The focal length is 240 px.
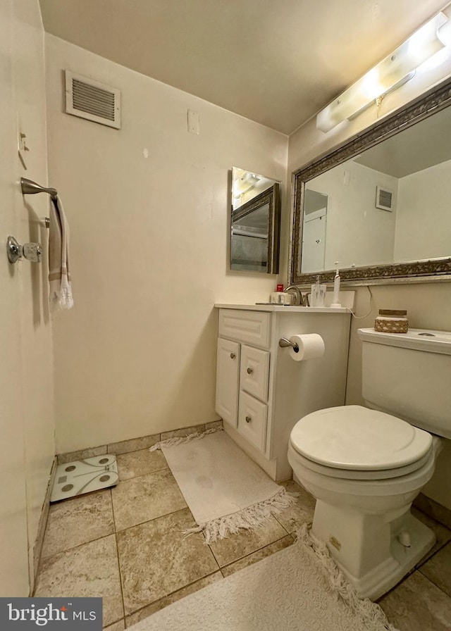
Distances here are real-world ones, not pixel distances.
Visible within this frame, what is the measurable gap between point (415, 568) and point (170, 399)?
49.2 inches

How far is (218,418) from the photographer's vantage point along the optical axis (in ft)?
5.48

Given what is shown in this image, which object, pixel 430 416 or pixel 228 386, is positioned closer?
pixel 430 416

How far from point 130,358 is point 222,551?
96 cm

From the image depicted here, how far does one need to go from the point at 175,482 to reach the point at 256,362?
70 cm

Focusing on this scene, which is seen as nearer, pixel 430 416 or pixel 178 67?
pixel 430 416

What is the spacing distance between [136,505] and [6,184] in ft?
4.01

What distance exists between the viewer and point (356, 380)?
4.32 feet

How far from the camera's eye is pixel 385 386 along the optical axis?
3.28 ft

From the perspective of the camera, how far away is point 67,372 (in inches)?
49.6

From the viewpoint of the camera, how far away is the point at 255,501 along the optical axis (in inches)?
42.5

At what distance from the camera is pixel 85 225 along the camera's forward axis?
4.08 ft

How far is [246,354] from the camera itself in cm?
128

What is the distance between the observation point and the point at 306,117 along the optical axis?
5.19ft

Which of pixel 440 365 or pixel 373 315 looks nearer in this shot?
pixel 440 365

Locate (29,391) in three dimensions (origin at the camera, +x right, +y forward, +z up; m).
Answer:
(-0.60, 0.75, -0.23)

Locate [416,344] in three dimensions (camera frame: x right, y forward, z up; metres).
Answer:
(0.70, 0.89, -0.11)

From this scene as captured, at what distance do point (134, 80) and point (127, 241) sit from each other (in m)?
0.86

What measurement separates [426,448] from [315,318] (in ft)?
2.10

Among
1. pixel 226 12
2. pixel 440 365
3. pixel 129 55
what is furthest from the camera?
pixel 129 55

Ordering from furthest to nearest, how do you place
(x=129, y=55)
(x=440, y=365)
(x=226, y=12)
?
(x=129, y=55) → (x=226, y=12) → (x=440, y=365)

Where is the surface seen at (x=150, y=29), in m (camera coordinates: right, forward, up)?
(-0.34, 1.10, 1.29)

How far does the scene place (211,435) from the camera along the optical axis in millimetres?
1591
